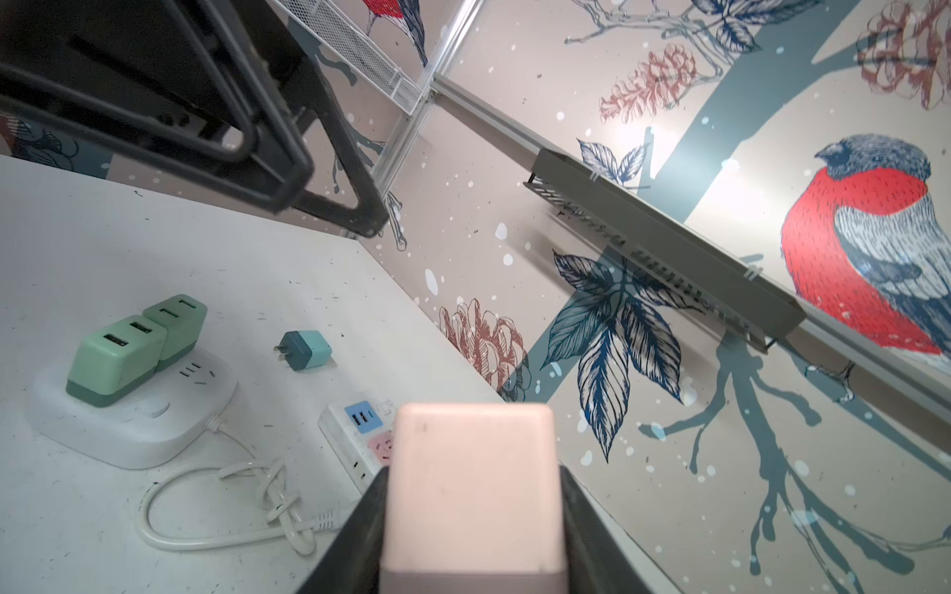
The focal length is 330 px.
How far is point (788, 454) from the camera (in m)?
0.497
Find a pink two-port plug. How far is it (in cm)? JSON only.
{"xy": [471, 489], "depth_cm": 7.5}
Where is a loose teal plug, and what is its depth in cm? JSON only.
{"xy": [306, 349], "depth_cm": 39.3}
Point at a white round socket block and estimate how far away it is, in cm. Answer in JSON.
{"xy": [129, 421], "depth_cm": 23.1}
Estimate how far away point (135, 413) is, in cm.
23.7
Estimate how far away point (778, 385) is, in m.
0.508
